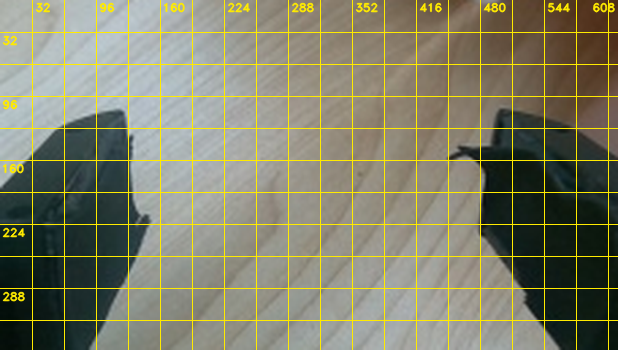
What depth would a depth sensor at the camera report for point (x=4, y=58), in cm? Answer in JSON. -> {"result_cm": 18.7}
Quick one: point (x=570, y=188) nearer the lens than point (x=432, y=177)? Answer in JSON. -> {"result": true}
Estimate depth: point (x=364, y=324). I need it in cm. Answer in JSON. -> {"result_cm": 18.4}
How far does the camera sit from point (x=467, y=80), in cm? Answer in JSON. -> {"result_cm": 22.3}
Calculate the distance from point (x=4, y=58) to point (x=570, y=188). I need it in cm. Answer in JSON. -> {"result_cm": 17.6}
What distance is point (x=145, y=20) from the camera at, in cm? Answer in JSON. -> {"result_cm": 20.3}
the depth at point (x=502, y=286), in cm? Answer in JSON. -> {"result_cm": 19.7}
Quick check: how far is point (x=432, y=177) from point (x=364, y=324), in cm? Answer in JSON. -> {"result_cm": 5.6}
